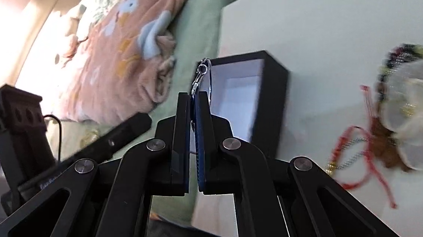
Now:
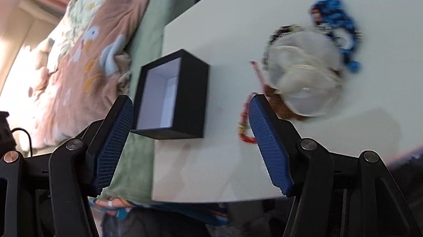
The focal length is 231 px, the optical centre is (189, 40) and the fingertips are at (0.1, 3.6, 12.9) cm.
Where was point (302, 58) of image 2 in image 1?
out of view
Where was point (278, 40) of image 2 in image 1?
[404, 66]
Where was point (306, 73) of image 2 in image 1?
out of view
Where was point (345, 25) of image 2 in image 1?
out of view
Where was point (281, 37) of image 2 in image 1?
[406, 62]
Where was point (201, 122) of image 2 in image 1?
[275, 144]
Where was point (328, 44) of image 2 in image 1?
out of view
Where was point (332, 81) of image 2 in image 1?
out of view
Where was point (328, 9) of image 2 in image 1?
out of view
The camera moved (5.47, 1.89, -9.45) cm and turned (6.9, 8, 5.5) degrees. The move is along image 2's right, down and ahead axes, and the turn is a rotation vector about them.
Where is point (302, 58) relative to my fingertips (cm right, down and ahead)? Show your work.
Match in image 1: out of view, so can't triangulate
Depth by eye ≈ 19.1 cm
Right of the camera ≈ 10.2 cm
Down from the camera ≈ 1.6 cm
From the fingertips = (right, down, depth) − fingertips = (10.2, 1.6, 19.1) − (0.1, 3.6, 12.9) = (10.1, -2.0, 6.2) cm
Would closing now pinch that exact spot? no
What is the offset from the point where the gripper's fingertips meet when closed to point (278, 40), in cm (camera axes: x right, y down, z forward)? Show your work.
Match in image 1: (404, 66)
Lens distortion: too large to triangulate
Depth by eye ≈ 23.1 cm
Right of the camera ≈ 9.5 cm
Down from the camera ≈ 0.0 cm
From the fingertips = (right, down, depth) − fingertips = (9.5, 0.0, 23.1) − (0.1, 3.6, 12.9) = (9.4, -3.6, 10.2) cm
Would closing now pinch that exact spot? no
